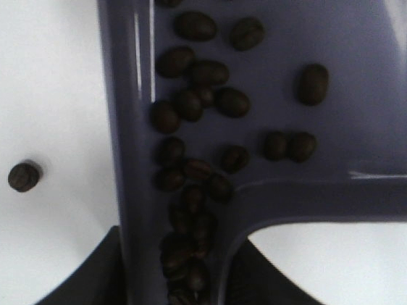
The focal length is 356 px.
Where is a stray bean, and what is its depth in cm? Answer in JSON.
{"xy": [22, 176], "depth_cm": 12.2}
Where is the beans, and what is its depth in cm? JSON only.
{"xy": [197, 167], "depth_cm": 11.4}
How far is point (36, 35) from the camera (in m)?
0.110
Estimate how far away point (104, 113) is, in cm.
11.9
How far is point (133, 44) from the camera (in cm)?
10.6
